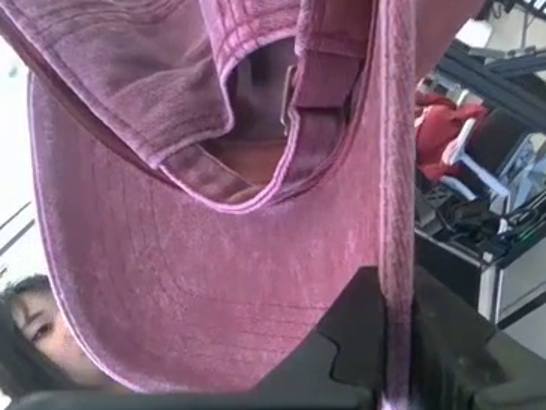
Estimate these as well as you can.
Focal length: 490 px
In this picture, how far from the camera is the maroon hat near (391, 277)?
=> 0.084 meters
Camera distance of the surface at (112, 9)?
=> 0.185 meters
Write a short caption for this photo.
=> Faded cap held up close
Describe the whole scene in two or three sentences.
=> A faded pinkish-purple baseball cap fills most of the view, with its curved brim and the strap opening at its back visible. Dark gripper parts show at the bottom edge, and part of a dark-haired person's face peeks in at the lower left. On the right is a cluttered background with a red item, light blue pieces and dark equipment.
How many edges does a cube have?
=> 12 edges
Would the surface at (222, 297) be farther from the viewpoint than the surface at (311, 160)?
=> yes
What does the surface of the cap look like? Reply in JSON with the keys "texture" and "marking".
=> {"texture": "faded, washed-looking fabric", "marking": "lines of stitching"}
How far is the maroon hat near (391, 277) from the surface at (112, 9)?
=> 0.152 meters
